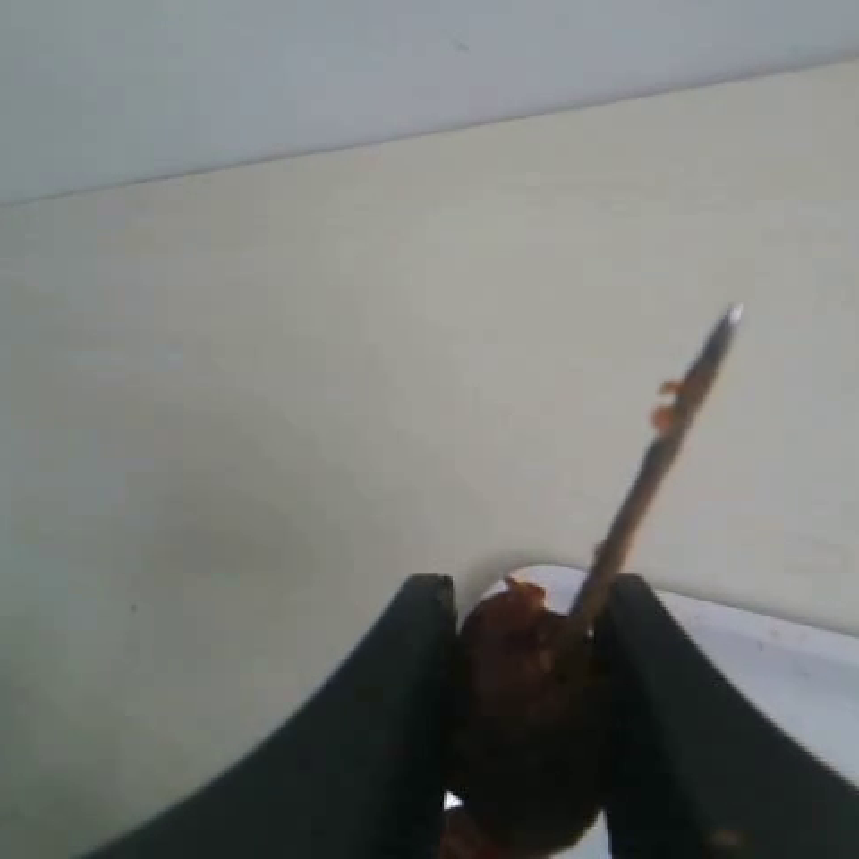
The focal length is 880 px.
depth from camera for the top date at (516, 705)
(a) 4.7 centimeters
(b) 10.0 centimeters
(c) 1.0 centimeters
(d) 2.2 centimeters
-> b
